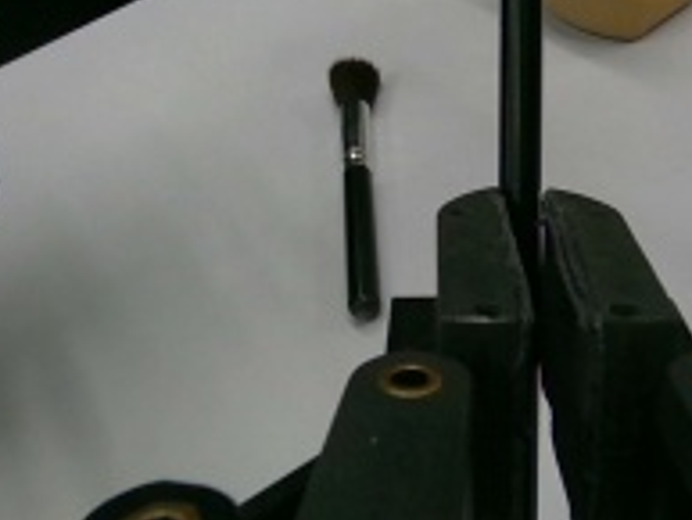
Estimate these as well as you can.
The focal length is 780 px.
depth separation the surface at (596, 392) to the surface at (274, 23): 376 millimeters
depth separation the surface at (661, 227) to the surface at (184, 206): 100 millimeters
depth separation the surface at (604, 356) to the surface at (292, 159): 284 millimeters
